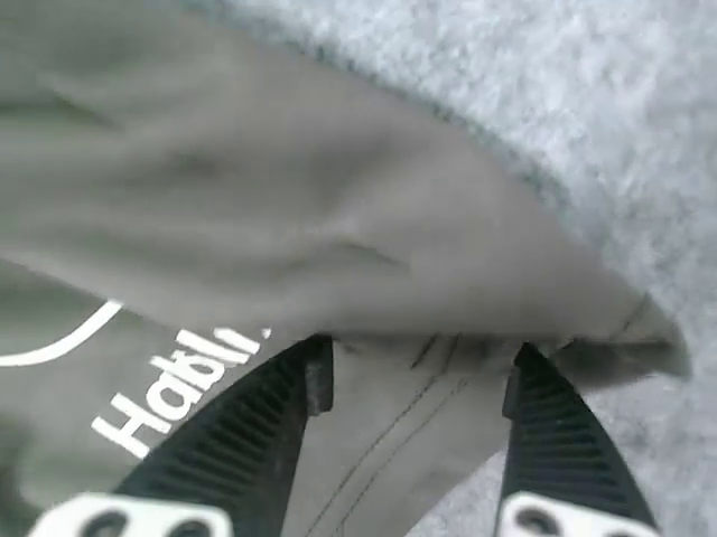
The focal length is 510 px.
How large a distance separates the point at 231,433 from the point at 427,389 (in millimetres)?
64

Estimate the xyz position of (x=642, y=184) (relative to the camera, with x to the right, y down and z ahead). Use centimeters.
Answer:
(6.8, -1.9, 12.1)

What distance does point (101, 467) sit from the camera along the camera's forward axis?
161 mm

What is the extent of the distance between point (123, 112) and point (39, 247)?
0.140 ft

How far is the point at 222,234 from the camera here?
0.424 ft

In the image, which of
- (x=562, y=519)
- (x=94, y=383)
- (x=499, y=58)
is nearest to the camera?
(x=562, y=519)

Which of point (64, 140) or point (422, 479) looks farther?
point (422, 479)

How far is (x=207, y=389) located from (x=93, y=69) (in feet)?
0.291

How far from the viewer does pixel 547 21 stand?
4.22 inches

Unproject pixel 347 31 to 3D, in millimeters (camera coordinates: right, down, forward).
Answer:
(-2, -51, 111)

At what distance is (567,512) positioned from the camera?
0.073 meters

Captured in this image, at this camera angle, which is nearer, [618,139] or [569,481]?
[569,481]

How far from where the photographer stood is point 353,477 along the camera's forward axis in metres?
0.155

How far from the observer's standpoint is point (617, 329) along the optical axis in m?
0.125

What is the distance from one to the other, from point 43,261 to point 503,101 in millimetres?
121

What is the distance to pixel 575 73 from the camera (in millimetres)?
111

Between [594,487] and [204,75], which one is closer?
[594,487]

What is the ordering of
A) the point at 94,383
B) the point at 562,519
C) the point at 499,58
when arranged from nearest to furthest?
1. the point at 562,519
2. the point at 499,58
3. the point at 94,383

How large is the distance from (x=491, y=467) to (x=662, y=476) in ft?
0.197

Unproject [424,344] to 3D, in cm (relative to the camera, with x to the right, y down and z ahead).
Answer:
(1.8, 2.1, 13.6)

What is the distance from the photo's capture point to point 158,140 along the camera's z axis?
12.1 centimetres

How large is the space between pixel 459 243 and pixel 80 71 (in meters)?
0.097

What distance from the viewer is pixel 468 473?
15.2cm
